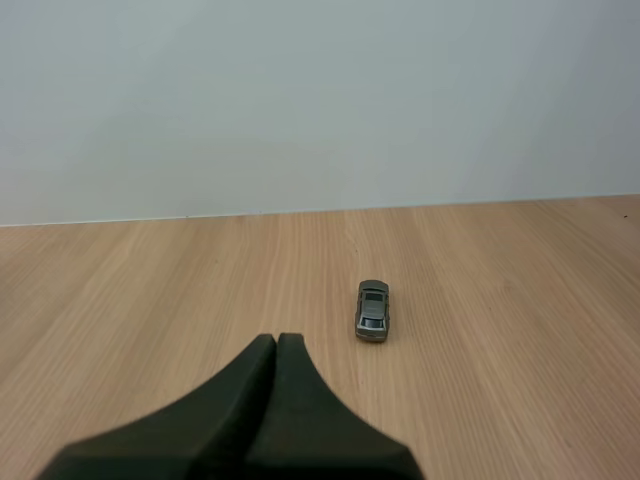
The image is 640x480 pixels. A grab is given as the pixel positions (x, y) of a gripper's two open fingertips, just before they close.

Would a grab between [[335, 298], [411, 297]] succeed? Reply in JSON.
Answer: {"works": true}

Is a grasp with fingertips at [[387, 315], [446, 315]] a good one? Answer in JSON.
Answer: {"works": false, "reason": "finger_hits_object"}

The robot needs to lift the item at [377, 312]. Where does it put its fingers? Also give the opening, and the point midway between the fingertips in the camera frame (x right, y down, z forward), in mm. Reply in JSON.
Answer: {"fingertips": [[344, 311], [401, 314]], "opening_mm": 47, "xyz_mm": [41, 56, 317]}

